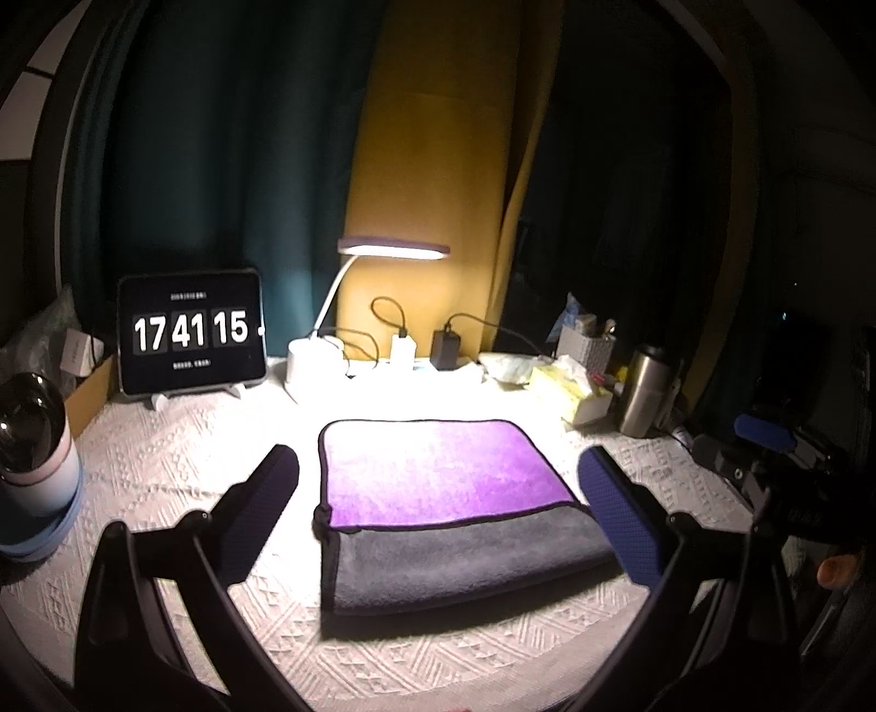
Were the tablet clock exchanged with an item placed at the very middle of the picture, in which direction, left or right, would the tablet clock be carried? right
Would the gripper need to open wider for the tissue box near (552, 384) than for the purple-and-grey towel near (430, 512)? no
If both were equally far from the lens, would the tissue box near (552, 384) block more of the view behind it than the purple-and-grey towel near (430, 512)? no
